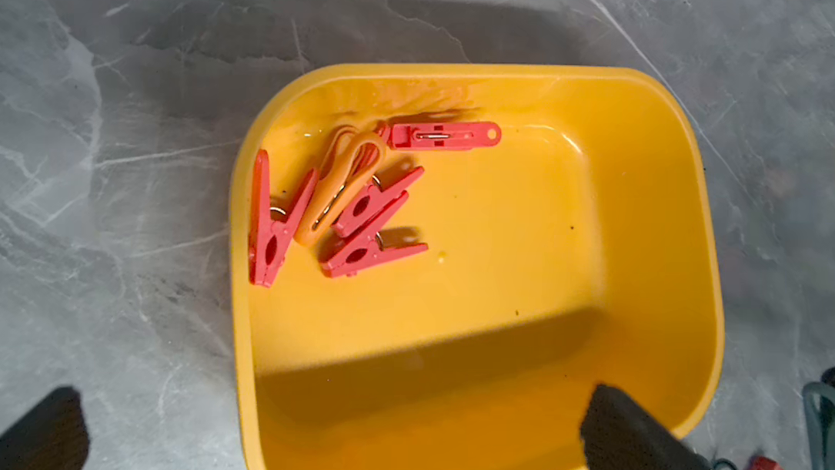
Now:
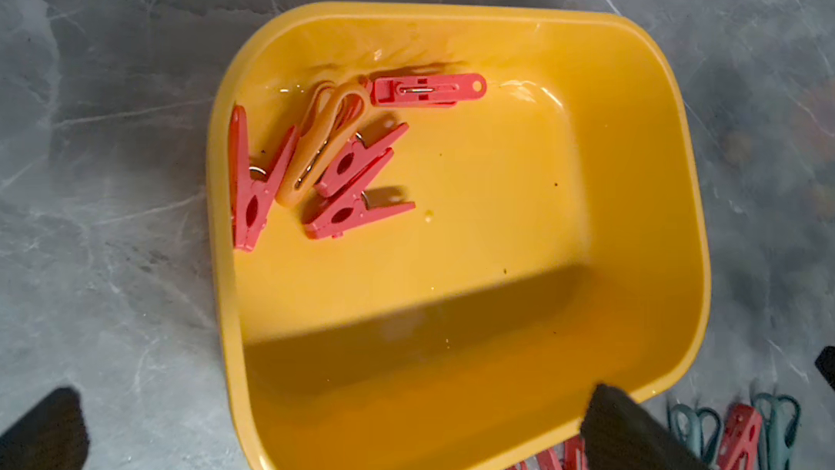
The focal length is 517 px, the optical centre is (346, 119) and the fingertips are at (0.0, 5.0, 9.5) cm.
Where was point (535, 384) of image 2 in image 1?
[544, 427]
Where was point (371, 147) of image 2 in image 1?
[387, 190]
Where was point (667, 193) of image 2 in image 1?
[682, 245]
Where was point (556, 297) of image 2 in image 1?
[569, 340]
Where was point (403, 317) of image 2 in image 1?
[414, 354]
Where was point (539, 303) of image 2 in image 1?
[551, 345]
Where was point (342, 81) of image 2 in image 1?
[361, 126]
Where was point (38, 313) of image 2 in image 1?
[74, 337]
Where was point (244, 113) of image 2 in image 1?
[267, 157]
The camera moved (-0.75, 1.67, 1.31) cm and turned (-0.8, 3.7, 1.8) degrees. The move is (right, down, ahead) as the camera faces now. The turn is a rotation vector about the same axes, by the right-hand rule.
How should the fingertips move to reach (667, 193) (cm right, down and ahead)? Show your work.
In image 1: (682, 245)
Lens distortion: small, but non-square pixels can throw off triangulation
Depth: about 25.5 cm
Right of the camera: about 15.9 cm
Down from the camera: about 3.4 cm
Offset = (right, down, depth) - fingertips = (15.9, 3.4, 25.5) - (0.0, 5.0, 9.5) = (15.9, -1.6, 16.0) cm
Between the fingers? no
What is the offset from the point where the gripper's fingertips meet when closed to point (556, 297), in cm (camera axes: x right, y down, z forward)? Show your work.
In image 1: (569, 340)
Lens distortion: small, but non-square pixels can throw off triangulation
Depth: about 28.5 cm
Right of the camera: about 11.6 cm
Down from the camera: about 9.2 cm
Offset = (right, down, depth) - fingertips = (11.6, 9.2, 28.5) - (0.0, 5.0, 9.5) = (11.6, 4.2, 19.0) cm
Between the fingers? no
